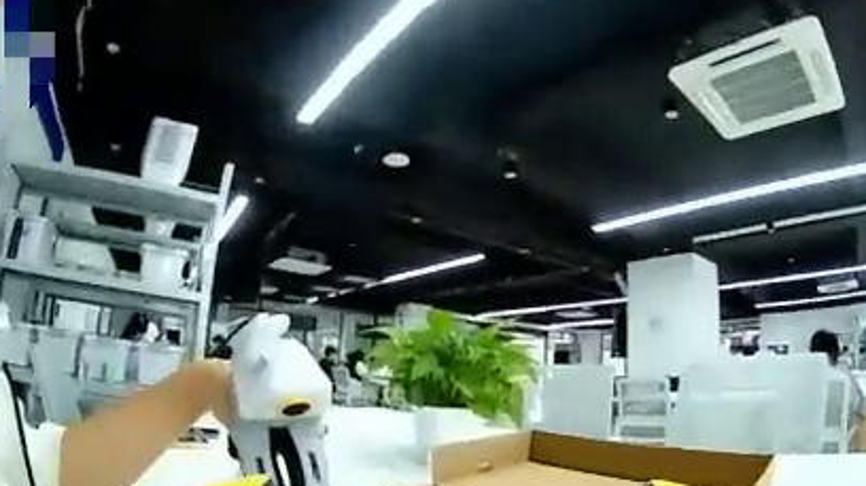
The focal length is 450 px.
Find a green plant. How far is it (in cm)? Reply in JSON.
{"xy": [444, 363], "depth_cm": 90.1}
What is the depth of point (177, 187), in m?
2.141
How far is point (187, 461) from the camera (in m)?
0.679
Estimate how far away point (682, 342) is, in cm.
488.0
